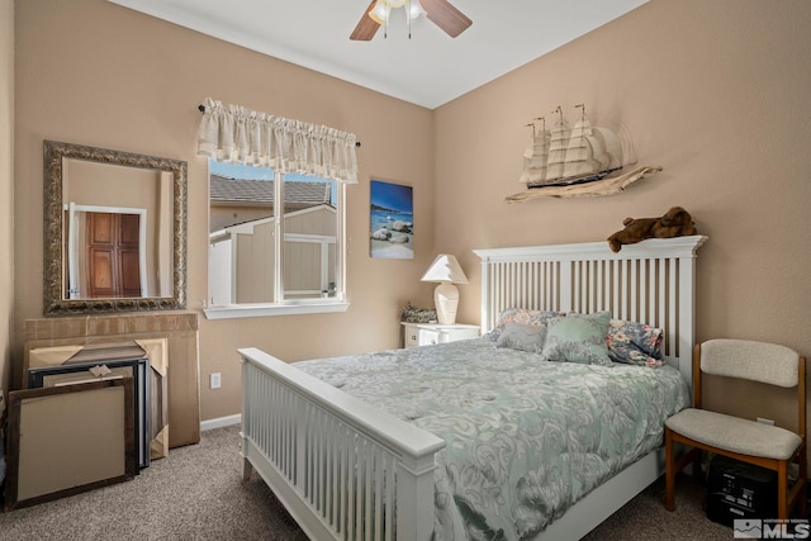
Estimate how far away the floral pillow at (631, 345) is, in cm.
244.9
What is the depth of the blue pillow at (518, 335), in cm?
278.5
